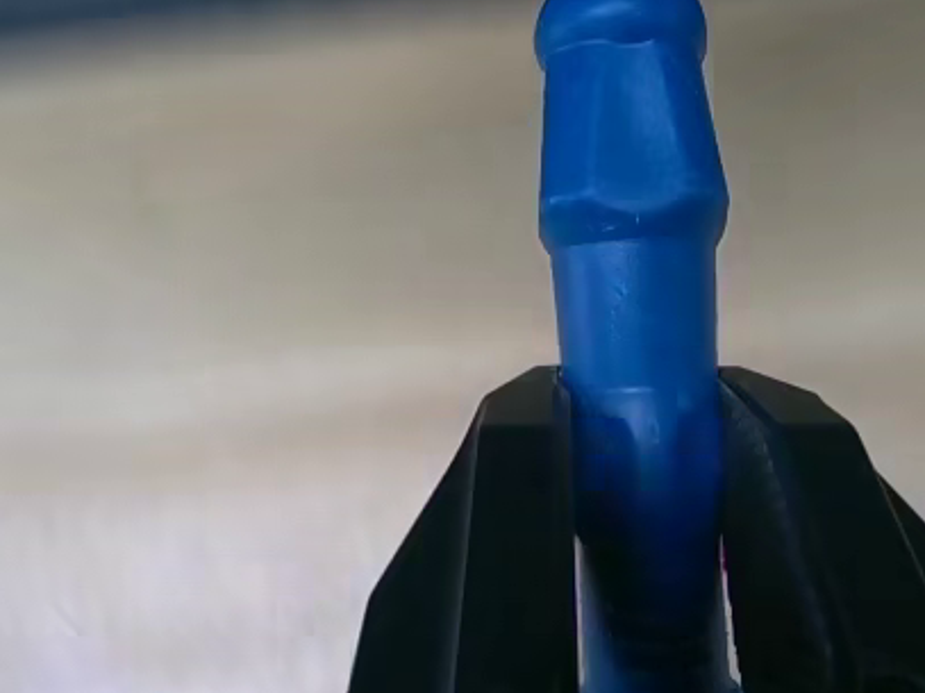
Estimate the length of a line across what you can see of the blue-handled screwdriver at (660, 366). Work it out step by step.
Physical size: about 1.5 cm
Opposite edges: (563, 370), (715, 365)
Size in pixels = sqrt((715 - 563)^2 + (370 - 365)^2) = 152 px
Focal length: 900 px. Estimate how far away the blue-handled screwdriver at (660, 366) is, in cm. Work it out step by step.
Distance = focal length * physical size / size in pixels = 900 * 1.5 / 152 = 8.9 cm
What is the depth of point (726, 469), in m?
0.088
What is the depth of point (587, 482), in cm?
8.9
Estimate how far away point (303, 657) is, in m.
0.184
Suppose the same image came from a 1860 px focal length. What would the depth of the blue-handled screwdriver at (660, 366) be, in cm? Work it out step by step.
Distance = focal length * physical size / size in pixels = 1860 * 1.5 / 152 = 18.4 cm
